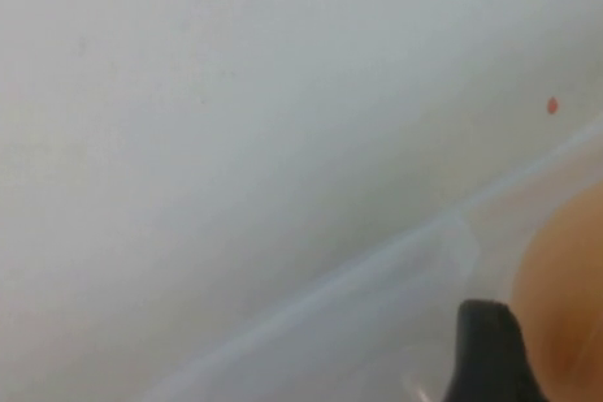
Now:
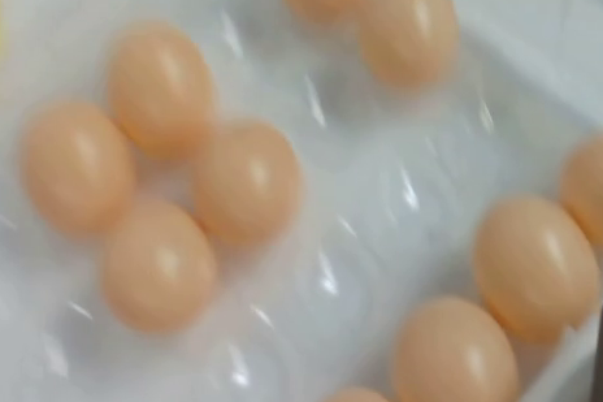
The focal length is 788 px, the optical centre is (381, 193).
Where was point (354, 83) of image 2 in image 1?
out of view
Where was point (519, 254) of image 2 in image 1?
out of view
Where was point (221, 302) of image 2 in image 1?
out of view
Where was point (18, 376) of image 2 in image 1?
out of view
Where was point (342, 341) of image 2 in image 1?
out of view
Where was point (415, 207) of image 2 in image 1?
out of view
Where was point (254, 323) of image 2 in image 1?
out of view
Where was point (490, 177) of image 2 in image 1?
out of view
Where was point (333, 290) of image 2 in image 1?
out of view
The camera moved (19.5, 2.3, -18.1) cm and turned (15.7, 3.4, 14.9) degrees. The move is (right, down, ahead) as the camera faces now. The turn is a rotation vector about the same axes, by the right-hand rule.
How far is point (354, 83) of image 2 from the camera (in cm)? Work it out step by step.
In image 1: out of view, so can't triangulate
Depth: about 35.3 cm
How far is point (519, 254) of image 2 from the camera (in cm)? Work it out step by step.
In image 1: out of view, so can't triangulate
Depth: about 27.2 cm
